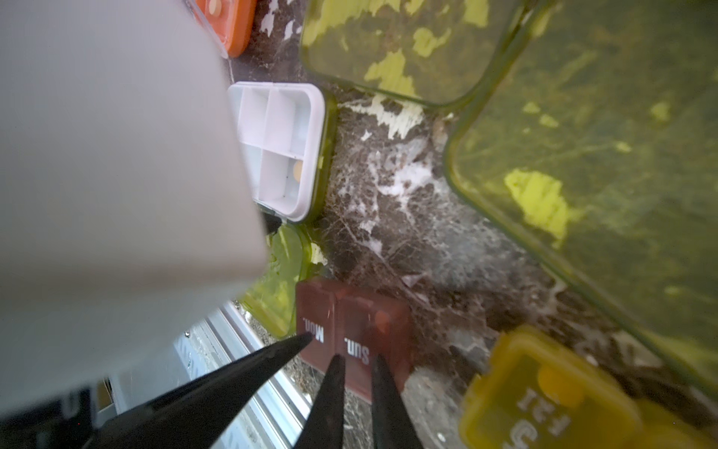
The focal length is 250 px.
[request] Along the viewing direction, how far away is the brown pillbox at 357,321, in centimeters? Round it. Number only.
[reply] 11
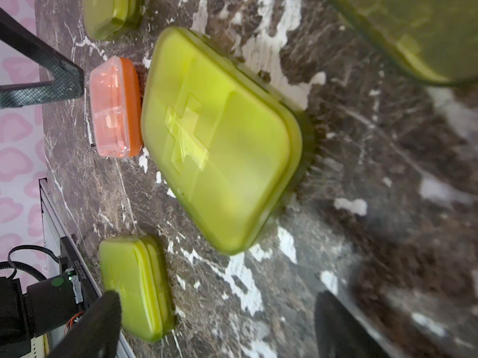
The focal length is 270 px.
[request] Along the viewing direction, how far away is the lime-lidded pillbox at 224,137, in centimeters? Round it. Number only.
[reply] 11
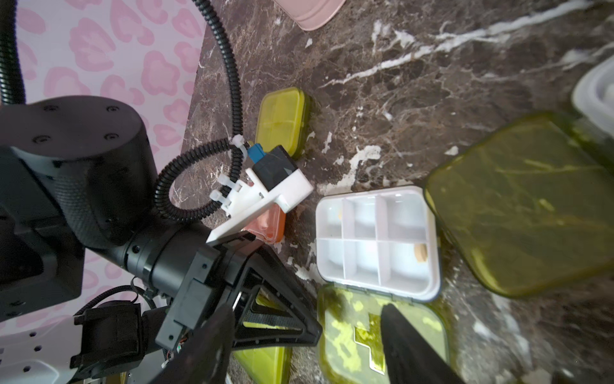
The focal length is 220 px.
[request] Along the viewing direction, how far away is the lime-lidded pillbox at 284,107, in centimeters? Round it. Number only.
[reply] 23
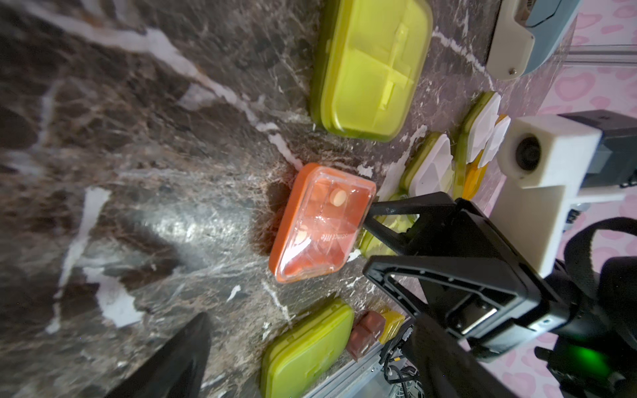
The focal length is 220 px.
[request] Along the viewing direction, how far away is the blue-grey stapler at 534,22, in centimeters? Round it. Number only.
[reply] 21
